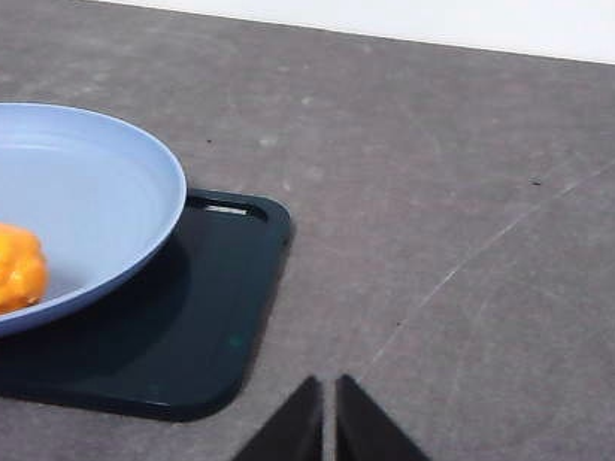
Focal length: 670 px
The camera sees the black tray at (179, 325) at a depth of 308 mm.
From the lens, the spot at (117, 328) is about 303 mm away.
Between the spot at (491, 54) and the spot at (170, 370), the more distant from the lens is the spot at (491, 54).
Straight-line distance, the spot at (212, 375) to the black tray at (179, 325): 38 mm.
